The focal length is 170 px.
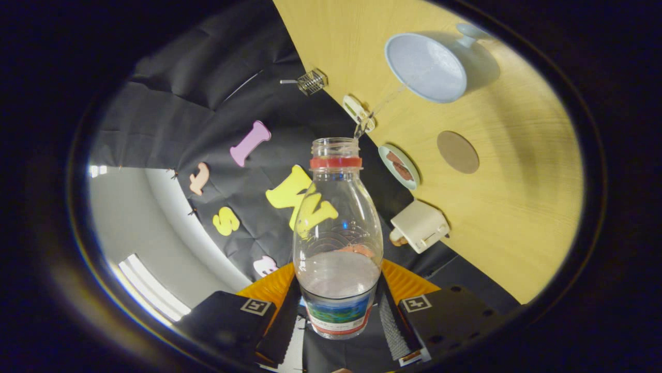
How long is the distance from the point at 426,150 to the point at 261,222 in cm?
94.1

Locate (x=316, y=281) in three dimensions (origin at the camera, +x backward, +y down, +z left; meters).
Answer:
(-0.090, 0.061, 0.012)

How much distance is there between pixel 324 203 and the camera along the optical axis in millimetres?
91

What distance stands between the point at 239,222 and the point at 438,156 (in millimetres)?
1122

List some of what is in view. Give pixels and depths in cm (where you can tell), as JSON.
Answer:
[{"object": "side handle", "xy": [471, 31]}, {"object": "flat round brown coaster", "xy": [457, 152], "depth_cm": 22.1}, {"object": "pale wooden table", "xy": [516, 218]}]

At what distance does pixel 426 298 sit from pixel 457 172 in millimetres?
290

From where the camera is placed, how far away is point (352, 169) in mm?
95

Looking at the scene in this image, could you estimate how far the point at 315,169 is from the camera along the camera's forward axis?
0.318 ft

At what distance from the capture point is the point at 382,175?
749 millimetres

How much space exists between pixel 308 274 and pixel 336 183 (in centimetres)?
6.5

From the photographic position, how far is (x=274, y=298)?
0.250ft

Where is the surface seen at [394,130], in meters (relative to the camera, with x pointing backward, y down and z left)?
(-0.425, -0.199, -0.161)

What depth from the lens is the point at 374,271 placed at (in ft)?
0.309

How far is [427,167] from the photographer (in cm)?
39.7

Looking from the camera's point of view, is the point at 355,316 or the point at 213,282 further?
the point at 213,282

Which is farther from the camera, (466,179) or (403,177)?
(403,177)

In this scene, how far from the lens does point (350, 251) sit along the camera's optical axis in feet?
0.295

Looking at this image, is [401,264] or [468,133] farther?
[401,264]
